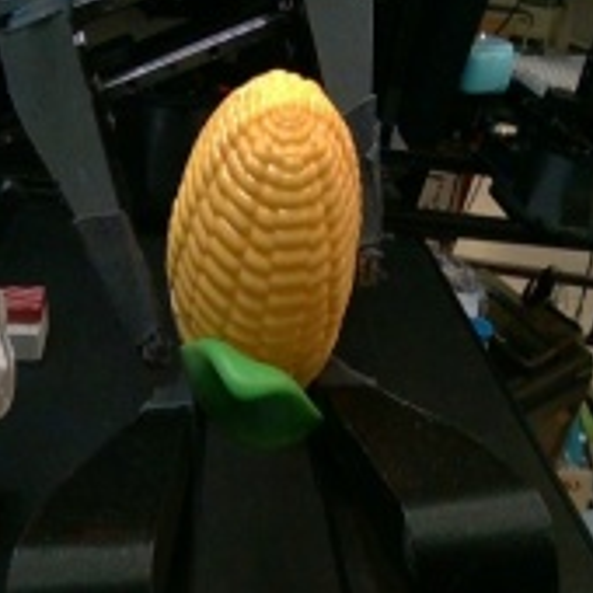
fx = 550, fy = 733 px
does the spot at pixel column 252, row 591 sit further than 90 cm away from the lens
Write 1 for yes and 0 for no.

0

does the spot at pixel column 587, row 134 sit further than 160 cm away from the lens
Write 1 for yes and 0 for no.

0

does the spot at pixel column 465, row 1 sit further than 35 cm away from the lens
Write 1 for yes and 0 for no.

1

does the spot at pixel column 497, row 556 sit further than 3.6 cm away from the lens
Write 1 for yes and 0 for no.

1

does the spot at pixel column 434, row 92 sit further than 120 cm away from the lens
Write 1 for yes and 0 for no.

0

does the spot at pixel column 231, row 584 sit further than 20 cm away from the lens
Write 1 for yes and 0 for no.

1

